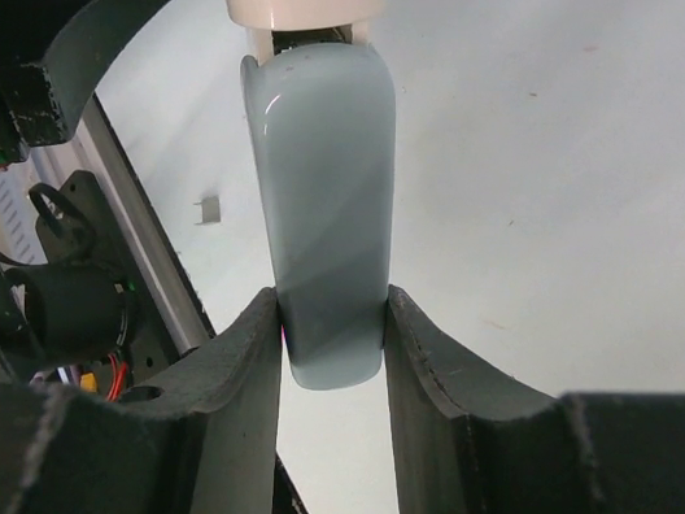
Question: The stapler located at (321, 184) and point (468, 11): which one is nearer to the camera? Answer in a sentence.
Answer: Comparing the stapler located at (321, 184) and point (468, 11), the smaller distance from the camera belongs to the stapler located at (321, 184).

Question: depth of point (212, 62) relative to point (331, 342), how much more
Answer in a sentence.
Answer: How much farther point (212, 62) is than point (331, 342) from the camera: 6.9 inches.

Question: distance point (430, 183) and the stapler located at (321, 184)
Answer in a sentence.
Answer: Point (430, 183) and the stapler located at (321, 184) are 5.8 inches apart.

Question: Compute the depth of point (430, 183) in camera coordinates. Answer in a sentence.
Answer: The estimated depth of point (430, 183) from the camera is 9.5 inches.

